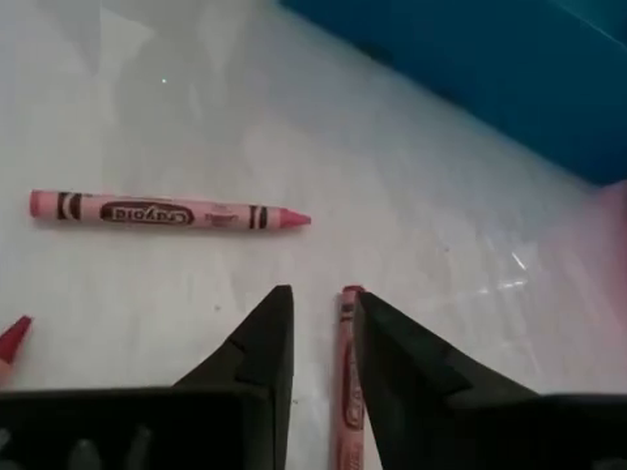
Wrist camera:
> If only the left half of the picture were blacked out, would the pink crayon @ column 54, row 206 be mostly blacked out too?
Yes.
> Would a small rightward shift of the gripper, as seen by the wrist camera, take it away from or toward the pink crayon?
Away from.
